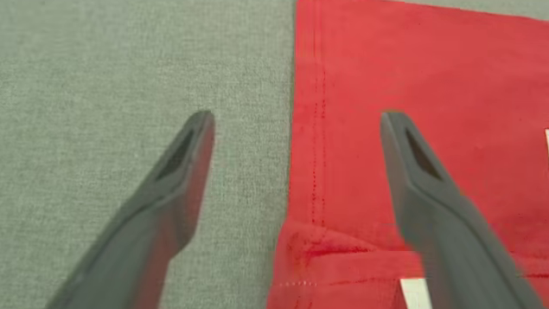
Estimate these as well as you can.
### From the camera, how far is the point at x=510, y=0 in cm? Use a full sentence.
The point at x=510, y=0 appears at a camera distance of 30.7 cm.

### Measure the straight-line distance from the point at x=435, y=177 to the point at x=510, y=0. I need it in cm. Use a full sentence.
The straight-line distance between the point at x=435, y=177 and the point at x=510, y=0 is 29.7 cm.

### Guess how far the point at x=435, y=177 is from the lens. I need it in cm. Use a full sentence.
The distance between the lens and the point at x=435, y=177 is 8.4 cm.

### The point at x=28, y=229 or the point at x=491, y=86: which one is nearer the camera? Use a full sentence.
Between the point at x=28, y=229 and the point at x=491, y=86, the one more in the foreground is the point at x=28, y=229.

### What is the depth value of the point at x=495, y=144 in cm? Use a full sentence.
The camera is separated from the point at x=495, y=144 by 22.2 cm.

### What's the camera depth reading for the point at x=102, y=209 in cm? Use a full sentence.
Looking through the camera, the point at x=102, y=209 is about 19.5 cm away.

